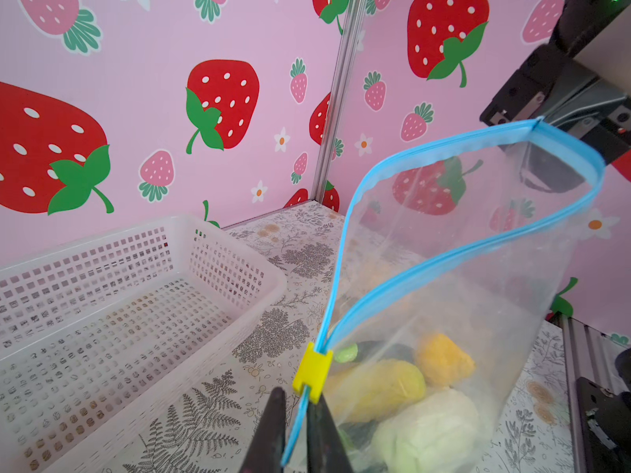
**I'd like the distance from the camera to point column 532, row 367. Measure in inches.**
19.5 in

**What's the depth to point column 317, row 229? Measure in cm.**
75.5 cm

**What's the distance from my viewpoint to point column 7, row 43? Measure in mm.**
308 mm

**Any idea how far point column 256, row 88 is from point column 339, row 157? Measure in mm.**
369 mm

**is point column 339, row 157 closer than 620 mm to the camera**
no

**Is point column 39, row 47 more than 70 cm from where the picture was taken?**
no

